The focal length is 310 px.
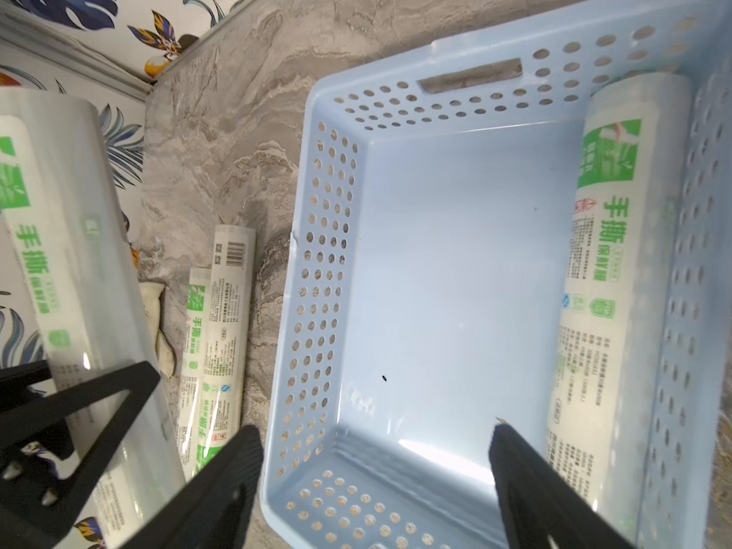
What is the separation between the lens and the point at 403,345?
0.930ft

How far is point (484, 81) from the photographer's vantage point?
0.20 meters

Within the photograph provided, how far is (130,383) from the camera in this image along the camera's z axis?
7.17 inches

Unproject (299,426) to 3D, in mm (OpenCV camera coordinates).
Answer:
(-59, 126, 280)

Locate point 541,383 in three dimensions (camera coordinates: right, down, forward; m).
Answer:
(0.128, 0.074, 0.219)

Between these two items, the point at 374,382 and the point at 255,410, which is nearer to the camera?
the point at 374,382

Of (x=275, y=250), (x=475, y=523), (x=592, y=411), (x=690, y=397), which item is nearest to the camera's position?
(x=690, y=397)

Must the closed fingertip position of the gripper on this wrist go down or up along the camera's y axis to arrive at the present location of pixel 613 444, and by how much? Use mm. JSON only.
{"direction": "down", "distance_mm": 36}

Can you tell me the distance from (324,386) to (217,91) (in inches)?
18.07

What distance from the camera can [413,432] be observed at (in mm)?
274

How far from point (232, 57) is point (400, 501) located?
0.58m

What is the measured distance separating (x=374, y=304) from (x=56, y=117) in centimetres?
24.1

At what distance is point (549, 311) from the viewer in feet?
0.71

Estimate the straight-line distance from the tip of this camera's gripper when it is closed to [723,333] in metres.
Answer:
0.14

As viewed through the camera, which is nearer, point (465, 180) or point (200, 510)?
point (200, 510)

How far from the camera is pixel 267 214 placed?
1.321ft

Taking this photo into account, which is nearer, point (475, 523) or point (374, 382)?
point (475, 523)

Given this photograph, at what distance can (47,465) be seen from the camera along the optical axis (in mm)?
162

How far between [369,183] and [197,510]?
0.28 meters

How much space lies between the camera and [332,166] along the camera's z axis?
11.08 inches

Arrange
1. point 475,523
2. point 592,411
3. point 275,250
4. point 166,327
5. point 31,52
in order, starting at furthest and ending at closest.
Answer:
1. point 31,52
2. point 166,327
3. point 275,250
4. point 475,523
5. point 592,411

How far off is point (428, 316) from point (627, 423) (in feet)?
0.48

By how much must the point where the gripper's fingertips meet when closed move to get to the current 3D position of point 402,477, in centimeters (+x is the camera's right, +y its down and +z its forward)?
(2.9, 12.2, 18.3)

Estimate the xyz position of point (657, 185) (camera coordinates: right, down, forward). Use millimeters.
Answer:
(154, -44, 154)

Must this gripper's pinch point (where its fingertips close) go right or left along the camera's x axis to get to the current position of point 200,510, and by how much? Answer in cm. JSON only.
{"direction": "left", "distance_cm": 3.9}

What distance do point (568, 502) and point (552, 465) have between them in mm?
152

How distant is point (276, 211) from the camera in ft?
1.29
